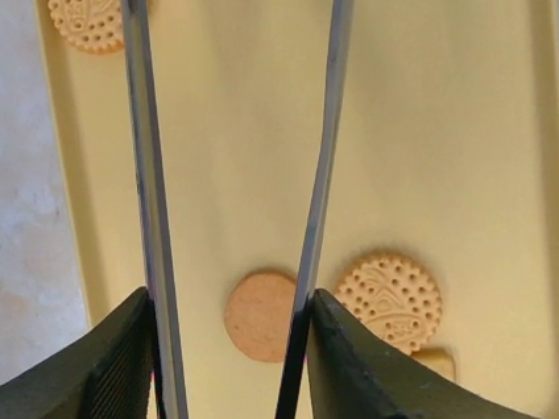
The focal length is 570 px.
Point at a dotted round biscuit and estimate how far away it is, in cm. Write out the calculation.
Pixel: (386, 291)
Edges: (356, 261), (434, 334)
Apparent size = √((434 - 356)² + (334 - 261)²) = 107 px
Actual size ≈ 4.7 cm
Depth = focal length · actual size / apparent size = 570 · 4.7 / 107 = 25.0 cm
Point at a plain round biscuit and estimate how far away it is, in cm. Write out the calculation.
Pixel: (257, 307)
Edges: (251, 357), (265, 270)
Apparent size = √((265 - 251)² + (357 - 270)²) = 88 px
Actual size ≈ 4.3 cm
Depth = focal length · actual size / apparent size = 570 · 4.3 / 88 = 27.9 cm
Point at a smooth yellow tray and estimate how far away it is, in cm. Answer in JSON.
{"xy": [448, 195], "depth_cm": 25.1}
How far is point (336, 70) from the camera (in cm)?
25.3
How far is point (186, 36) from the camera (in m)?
0.26
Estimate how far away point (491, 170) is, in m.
0.25
